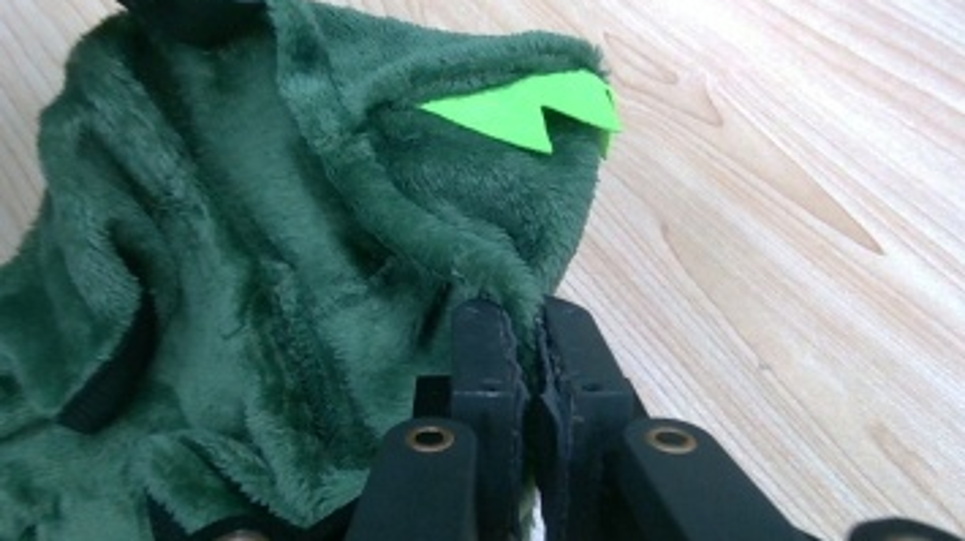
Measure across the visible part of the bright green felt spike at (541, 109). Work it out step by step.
True size ≈ 3.2 cm
Opposite edges: (422, 105), (618, 113)
Size in pixels = √((618 - 422)² + (113 - 105)²) = 196 px
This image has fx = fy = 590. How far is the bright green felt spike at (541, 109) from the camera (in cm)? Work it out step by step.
Depth = focal length · true size / size in pixels = 590 · 3.2 / 196 = 9.6 cm
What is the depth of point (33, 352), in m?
0.12
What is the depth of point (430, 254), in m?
0.09
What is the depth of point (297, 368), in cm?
11.5
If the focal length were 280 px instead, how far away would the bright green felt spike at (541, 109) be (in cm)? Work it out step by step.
Depth = focal length · true size / size in pixels = 280 · 3.2 / 196 = 4.6 cm
